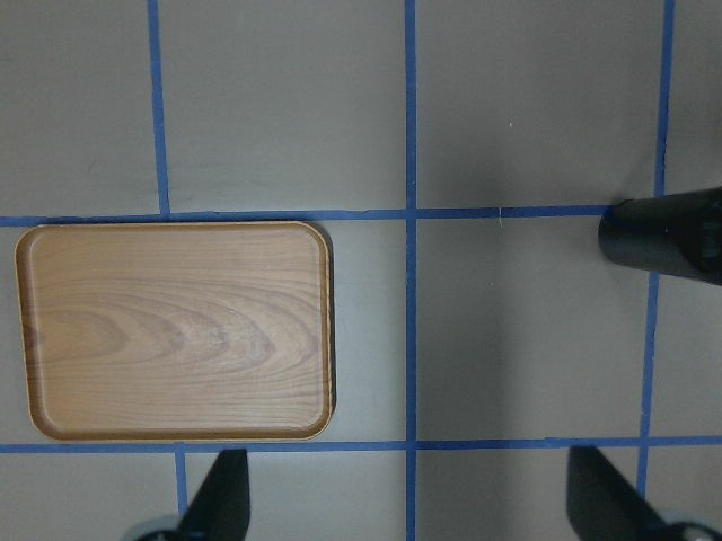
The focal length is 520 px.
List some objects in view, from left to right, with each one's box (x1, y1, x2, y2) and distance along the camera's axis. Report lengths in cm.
wooden tray: [16, 222, 333, 441]; 52.8 cm
black cylinder: [598, 188, 722, 285]; 38.0 cm

